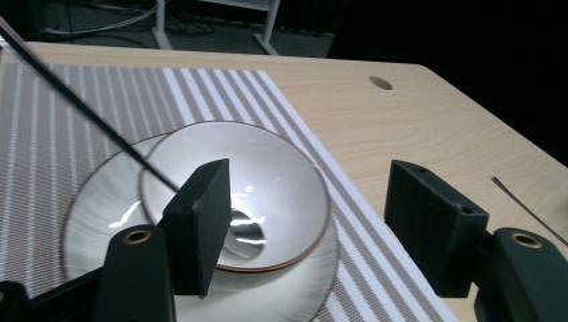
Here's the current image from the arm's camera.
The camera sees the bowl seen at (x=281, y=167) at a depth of 218 millimeters.
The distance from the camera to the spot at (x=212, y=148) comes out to 205 millimeters.
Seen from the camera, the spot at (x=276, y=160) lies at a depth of 219 millimeters.
